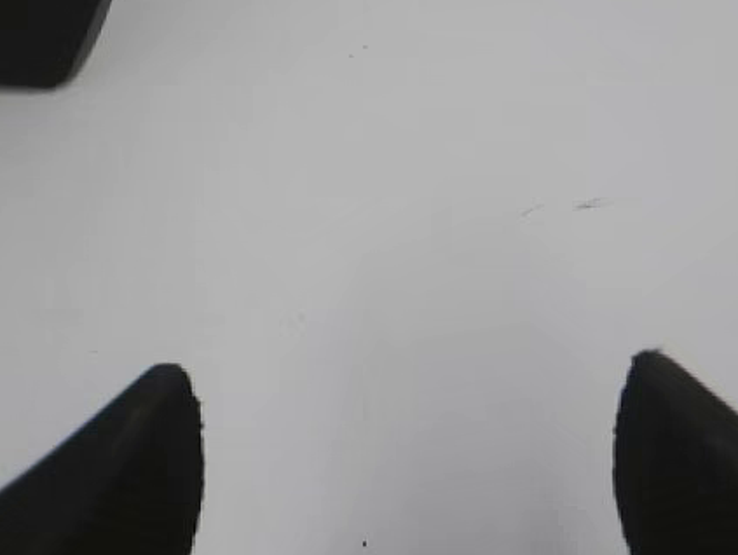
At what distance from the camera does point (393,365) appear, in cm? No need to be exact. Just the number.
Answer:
37
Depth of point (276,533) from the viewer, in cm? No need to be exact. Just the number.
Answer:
34
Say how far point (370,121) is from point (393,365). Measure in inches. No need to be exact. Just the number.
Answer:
5
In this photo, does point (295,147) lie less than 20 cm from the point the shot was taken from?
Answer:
No.
